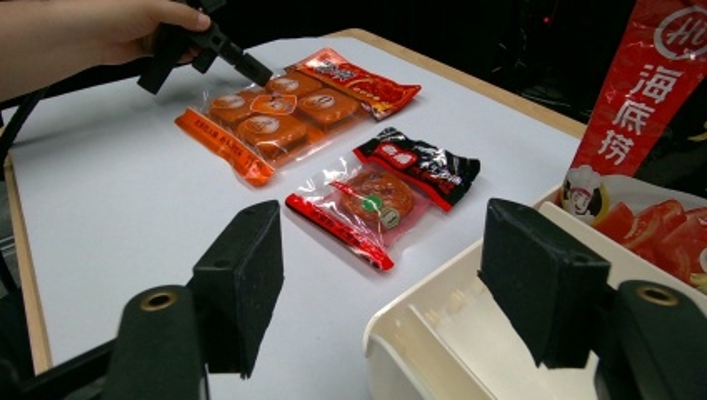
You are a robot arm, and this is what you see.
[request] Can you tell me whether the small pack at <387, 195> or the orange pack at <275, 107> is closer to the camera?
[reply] The small pack.
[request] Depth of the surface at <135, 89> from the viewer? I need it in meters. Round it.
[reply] 0.49 meters.
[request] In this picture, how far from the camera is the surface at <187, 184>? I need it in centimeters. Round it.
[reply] 35 centimeters.
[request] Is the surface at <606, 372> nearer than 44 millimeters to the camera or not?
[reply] No.
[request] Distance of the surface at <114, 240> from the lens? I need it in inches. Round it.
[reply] 12 inches.
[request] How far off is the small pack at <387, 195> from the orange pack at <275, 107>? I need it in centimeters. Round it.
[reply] 19 centimeters.
